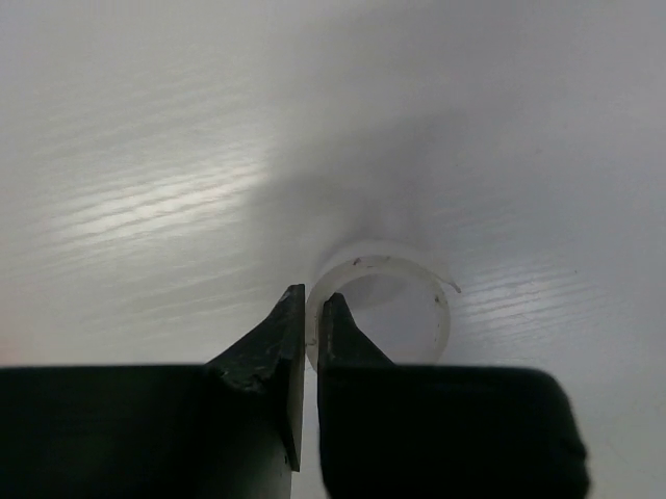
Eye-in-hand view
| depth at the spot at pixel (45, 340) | 171 mm. |
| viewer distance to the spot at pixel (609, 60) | 153 mm. |
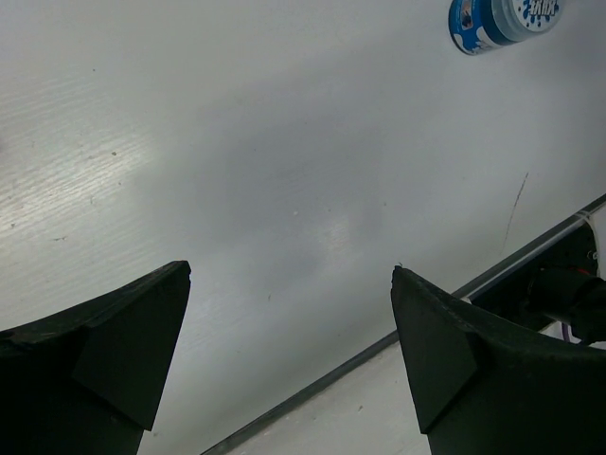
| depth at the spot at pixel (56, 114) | 264 mm. |
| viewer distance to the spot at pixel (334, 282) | 369 mm. |
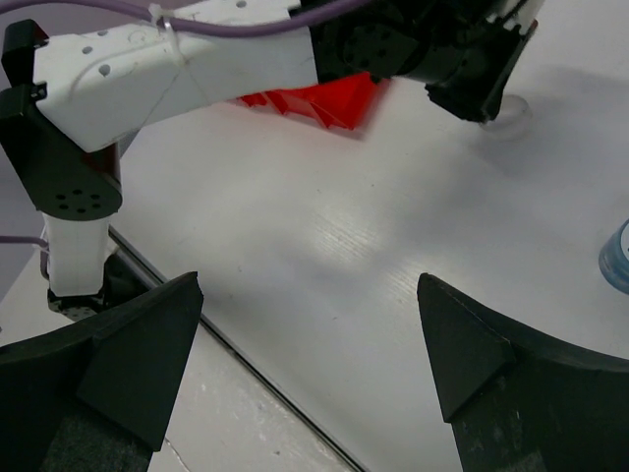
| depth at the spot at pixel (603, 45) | 447 mm. |
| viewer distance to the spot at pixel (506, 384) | 77 mm. |
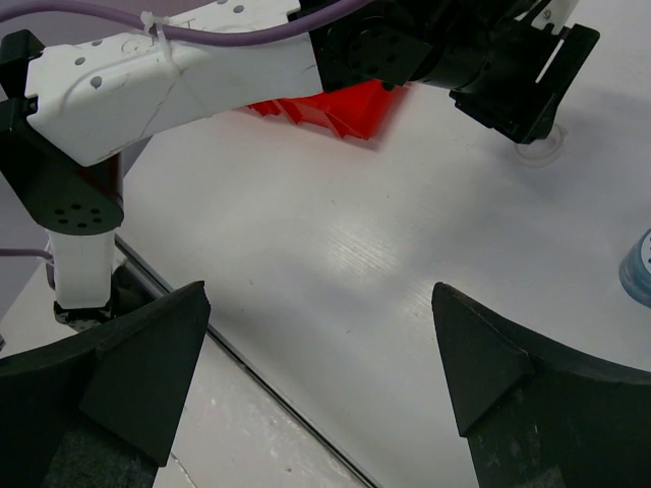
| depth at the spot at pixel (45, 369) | 70 mm. |
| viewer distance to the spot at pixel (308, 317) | 509 mm. |
